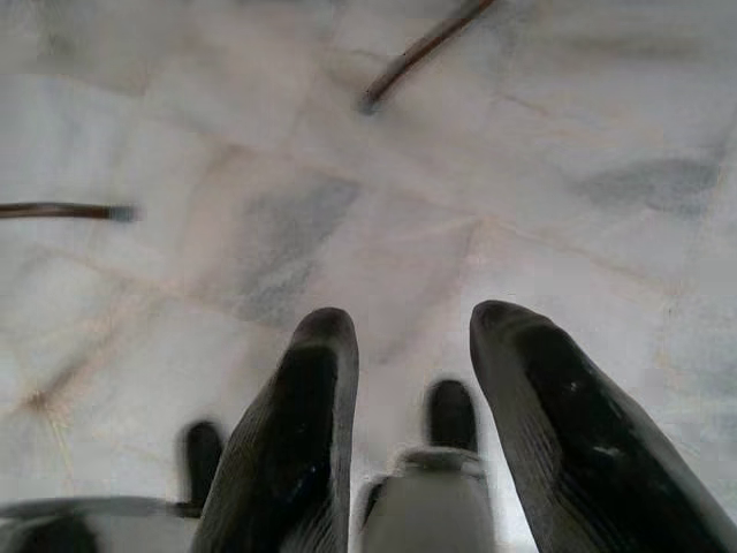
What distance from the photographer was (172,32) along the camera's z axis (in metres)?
0.865

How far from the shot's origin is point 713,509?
7.4cm

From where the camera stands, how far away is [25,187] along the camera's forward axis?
85.0 centimetres

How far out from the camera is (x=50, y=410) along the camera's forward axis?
718 mm

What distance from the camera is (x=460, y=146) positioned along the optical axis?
2.261ft

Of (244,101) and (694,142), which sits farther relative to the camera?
(244,101)

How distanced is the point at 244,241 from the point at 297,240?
3.41 inches

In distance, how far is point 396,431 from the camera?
0.638 meters

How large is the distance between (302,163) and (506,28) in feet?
1.245

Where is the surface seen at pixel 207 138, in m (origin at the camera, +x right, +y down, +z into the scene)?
(-0.280, -0.240, 0.811)

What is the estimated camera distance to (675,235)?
0.625 m

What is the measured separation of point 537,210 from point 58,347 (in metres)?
0.765

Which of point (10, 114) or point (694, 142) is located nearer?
point (694, 142)

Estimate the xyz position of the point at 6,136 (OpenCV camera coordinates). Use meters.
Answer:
(-0.682, -0.264, 0.873)

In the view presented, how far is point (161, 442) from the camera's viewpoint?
68.3 cm

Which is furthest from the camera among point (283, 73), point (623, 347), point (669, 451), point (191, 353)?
point (283, 73)

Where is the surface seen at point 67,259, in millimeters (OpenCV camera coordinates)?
(-508, -27, 782)

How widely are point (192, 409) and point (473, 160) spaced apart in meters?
0.553

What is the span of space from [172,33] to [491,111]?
614 mm

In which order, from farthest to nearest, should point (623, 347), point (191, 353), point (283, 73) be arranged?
point (283, 73) > point (191, 353) > point (623, 347)

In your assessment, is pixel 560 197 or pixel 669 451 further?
pixel 560 197

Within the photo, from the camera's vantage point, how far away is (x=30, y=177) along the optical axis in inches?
33.60

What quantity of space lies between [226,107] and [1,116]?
1.466 ft
